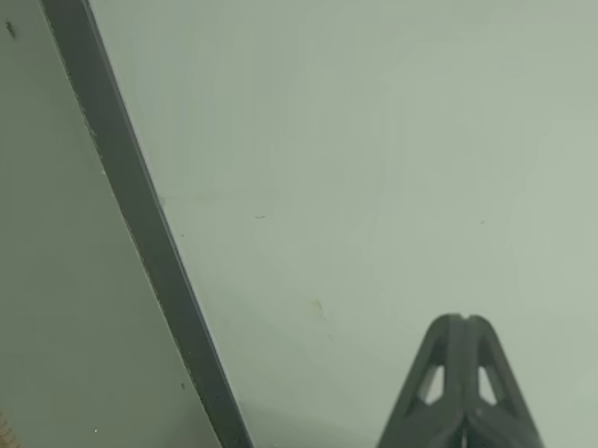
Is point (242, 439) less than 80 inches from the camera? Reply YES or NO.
YES

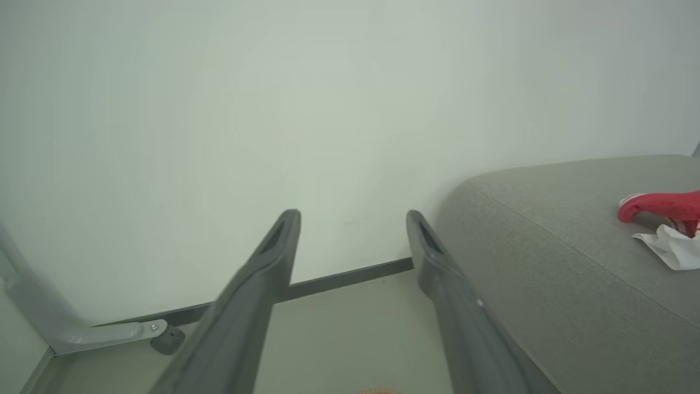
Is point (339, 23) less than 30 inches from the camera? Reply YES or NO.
YES

